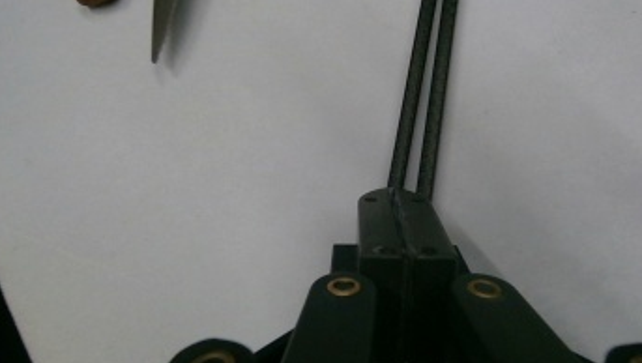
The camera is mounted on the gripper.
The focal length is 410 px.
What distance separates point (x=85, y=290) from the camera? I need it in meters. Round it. 0.12m
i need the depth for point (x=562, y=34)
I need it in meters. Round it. 0.13m
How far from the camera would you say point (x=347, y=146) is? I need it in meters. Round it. 0.13m
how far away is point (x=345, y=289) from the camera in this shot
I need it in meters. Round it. 0.07m
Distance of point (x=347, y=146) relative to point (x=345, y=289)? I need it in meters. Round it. 0.07m
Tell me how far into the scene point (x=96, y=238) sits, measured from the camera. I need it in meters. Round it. 0.13m
